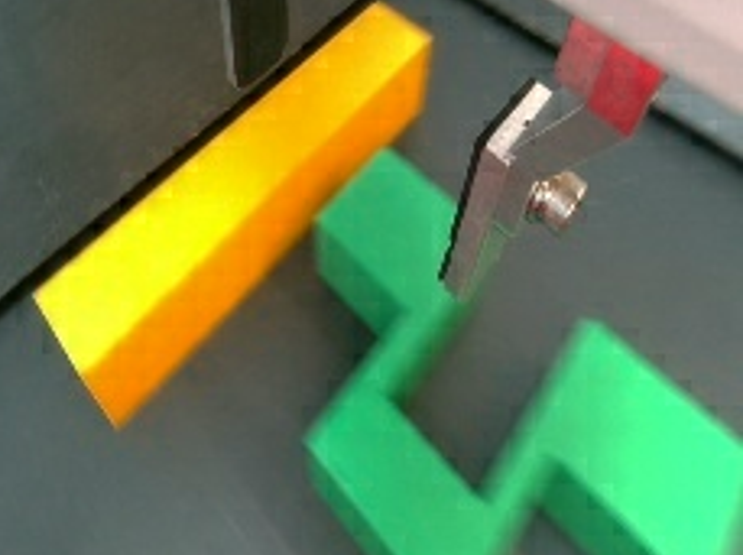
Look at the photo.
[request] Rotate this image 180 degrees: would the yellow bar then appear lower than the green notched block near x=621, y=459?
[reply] Yes.
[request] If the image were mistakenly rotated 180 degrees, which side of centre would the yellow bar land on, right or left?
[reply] Right.
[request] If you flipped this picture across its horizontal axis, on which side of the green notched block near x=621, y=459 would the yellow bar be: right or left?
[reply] Left.
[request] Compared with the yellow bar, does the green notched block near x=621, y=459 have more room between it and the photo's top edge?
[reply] Yes.
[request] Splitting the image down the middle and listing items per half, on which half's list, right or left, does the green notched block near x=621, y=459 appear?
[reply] Right.
